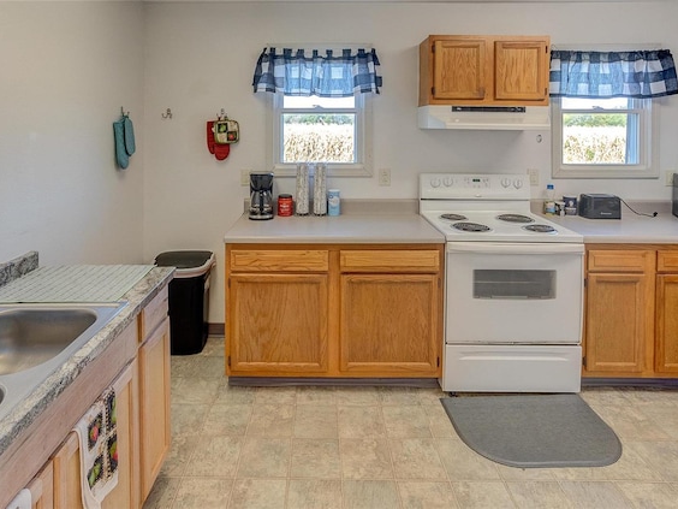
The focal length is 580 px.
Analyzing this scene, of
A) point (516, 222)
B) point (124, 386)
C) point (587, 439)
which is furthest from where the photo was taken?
point (516, 222)

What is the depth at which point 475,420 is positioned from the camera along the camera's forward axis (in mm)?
2863

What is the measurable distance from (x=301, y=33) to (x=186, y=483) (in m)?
2.81

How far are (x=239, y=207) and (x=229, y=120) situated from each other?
58 centimetres

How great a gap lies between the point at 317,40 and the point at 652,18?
218cm

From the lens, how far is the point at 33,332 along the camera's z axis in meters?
1.76

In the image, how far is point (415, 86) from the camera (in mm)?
3842

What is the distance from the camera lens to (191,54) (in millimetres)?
3814

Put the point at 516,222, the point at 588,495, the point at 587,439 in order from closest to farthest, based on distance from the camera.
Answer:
the point at 588,495, the point at 587,439, the point at 516,222

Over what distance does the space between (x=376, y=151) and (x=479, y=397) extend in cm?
172

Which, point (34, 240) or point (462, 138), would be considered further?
point (462, 138)

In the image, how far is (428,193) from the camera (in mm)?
3841

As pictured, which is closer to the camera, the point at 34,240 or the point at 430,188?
the point at 34,240

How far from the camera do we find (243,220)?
11.8ft

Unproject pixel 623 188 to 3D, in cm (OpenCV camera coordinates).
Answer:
(192, -45, 394)

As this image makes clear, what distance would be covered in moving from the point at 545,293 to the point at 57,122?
2548 mm

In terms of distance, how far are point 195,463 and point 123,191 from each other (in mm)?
1799

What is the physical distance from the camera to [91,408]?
151 centimetres

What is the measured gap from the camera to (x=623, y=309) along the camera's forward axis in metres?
3.18

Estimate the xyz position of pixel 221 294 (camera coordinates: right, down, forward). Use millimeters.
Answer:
(-821, 278, 4068)

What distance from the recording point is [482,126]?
3.47 metres

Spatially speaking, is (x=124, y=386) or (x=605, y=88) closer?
(x=124, y=386)

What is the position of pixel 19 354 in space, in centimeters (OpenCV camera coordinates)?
(-96, 30, 174)
